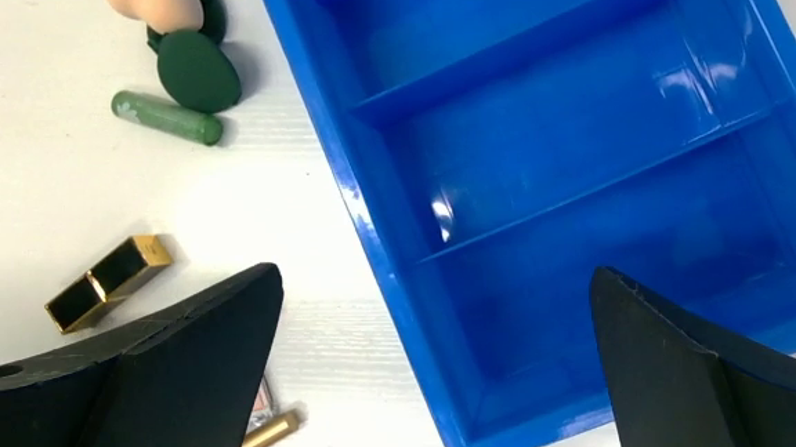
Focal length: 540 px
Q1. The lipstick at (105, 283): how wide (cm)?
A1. 3cm

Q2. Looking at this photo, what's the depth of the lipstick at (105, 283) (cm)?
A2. 33cm

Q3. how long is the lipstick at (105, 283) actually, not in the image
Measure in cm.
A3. 8cm

